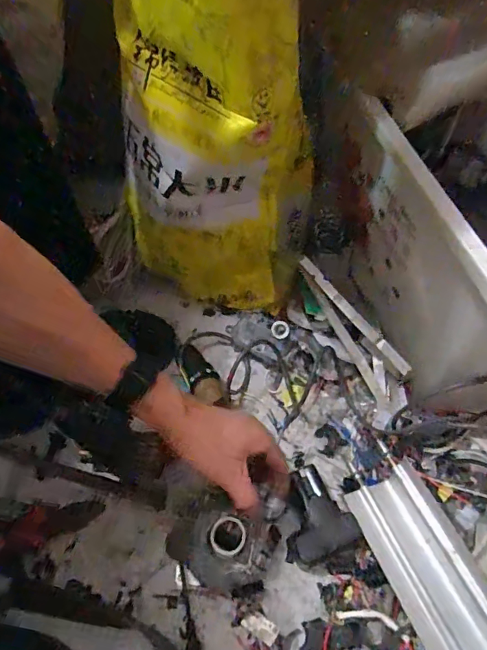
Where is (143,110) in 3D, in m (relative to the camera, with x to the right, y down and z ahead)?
(-0.103, -0.223, 0.490)

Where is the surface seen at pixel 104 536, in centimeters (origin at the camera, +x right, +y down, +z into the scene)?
(-16.6, 25.5, 56.3)

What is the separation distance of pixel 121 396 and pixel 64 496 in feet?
0.453

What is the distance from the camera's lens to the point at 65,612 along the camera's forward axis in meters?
0.524

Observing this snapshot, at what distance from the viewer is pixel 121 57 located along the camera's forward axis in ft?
1.579

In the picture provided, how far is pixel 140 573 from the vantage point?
540mm

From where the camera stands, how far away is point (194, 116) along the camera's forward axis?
447 millimetres

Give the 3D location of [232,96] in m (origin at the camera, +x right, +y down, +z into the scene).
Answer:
(-0.009, -0.210, 0.425)

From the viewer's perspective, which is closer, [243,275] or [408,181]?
[408,181]

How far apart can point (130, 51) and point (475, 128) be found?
363mm

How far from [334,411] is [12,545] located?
1.402 feet

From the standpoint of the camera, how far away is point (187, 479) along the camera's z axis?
56.6 centimetres

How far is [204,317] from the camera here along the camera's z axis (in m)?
0.748

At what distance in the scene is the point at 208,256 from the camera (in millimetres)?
647

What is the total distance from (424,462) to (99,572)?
16.59 inches

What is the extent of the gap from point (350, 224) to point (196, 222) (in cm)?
18.9

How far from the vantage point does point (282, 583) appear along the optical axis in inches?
20.70

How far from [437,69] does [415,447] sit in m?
0.440

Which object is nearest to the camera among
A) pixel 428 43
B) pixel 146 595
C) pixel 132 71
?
pixel 428 43

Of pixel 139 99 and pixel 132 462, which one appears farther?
pixel 132 462

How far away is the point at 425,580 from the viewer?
489mm

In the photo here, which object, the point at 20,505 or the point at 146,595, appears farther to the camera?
the point at 20,505

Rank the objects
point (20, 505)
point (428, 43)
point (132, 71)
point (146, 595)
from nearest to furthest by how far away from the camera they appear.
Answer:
1. point (428, 43)
2. point (132, 71)
3. point (146, 595)
4. point (20, 505)
